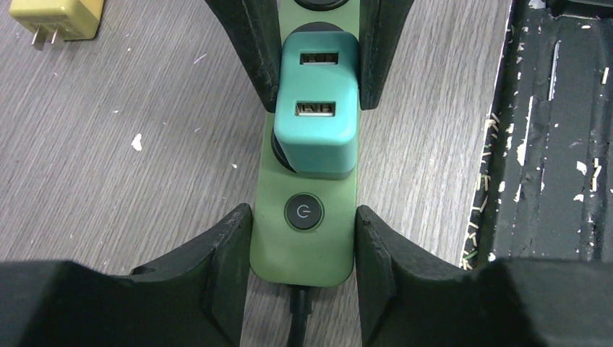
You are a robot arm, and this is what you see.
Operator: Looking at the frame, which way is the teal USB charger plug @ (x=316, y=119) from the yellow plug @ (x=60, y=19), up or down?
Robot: down
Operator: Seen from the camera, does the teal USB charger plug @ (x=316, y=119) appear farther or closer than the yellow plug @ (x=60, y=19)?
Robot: closer
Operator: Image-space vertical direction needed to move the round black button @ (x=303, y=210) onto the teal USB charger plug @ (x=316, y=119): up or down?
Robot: up
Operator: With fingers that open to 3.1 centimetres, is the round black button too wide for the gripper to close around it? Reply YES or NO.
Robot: NO
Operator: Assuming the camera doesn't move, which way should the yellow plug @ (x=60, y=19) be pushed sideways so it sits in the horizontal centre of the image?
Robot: right
